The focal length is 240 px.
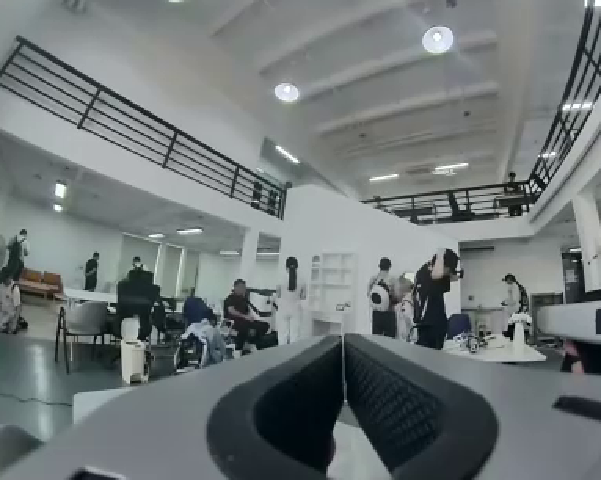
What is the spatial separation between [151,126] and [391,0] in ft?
15.606

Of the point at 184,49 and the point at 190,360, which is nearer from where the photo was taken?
the point at 190,360

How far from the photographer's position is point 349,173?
27.646 ft

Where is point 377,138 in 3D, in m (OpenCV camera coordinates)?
(2.276, -3.061, 6.437)

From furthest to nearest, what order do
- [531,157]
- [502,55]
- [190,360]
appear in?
[531,157], [502,55], [190,360]

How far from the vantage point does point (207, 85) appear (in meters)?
4.263

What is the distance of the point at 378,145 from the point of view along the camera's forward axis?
6.697 m

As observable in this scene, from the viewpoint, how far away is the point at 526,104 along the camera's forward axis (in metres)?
2.941

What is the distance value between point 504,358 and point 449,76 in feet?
18.671

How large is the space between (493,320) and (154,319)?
6505mm

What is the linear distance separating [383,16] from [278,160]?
500.5 cm

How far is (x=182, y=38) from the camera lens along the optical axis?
3586 millimetres

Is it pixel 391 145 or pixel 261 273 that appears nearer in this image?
pixel 391 145

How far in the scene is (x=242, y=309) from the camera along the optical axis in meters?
3.841

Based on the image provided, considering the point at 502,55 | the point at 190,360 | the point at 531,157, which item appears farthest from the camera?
the point at 531,157

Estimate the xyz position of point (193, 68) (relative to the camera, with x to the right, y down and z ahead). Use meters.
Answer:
(-2.283, -3.367, 3.941)

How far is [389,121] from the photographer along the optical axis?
5.660 metres

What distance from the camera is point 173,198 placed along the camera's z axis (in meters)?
3.804

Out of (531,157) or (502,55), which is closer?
(502,55)

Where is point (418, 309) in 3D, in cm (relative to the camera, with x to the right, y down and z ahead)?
(85.9, 54.1, 160.3)

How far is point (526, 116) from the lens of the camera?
320.3cm

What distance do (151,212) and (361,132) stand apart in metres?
5.906

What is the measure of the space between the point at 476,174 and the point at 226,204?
25.654ft
